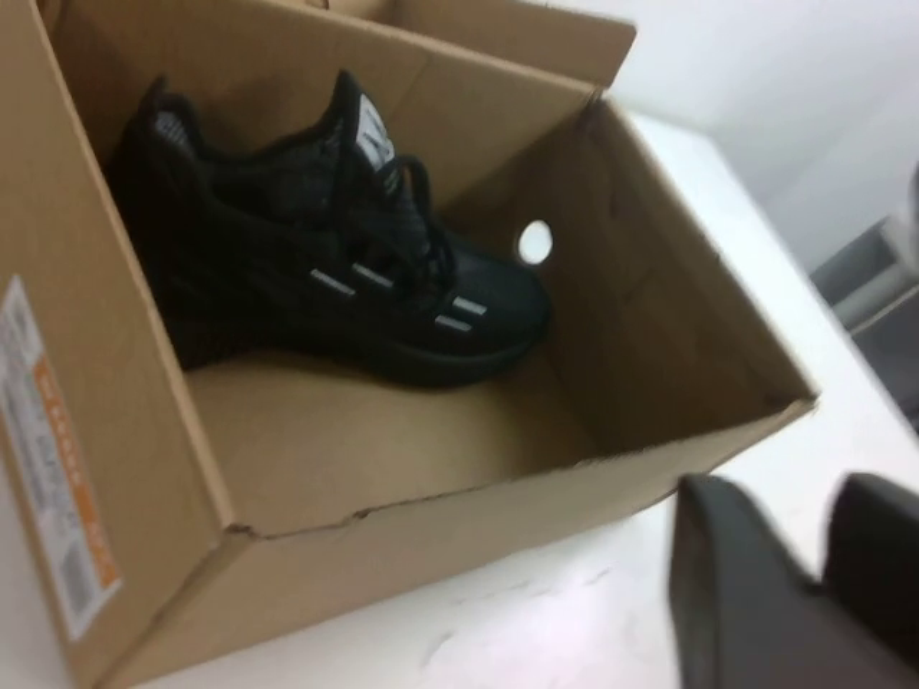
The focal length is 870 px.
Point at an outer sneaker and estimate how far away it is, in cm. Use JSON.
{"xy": [302, 244], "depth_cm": 34.7}
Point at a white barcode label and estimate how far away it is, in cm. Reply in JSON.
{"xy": [33, 409], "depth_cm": 27.6}
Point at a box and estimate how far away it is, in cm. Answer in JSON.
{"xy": [221, 508], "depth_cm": 20.0}
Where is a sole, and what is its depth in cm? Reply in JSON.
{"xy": [198, 343], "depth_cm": 36.3}
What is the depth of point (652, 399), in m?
0.48
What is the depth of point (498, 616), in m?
0.39
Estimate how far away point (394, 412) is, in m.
0.43
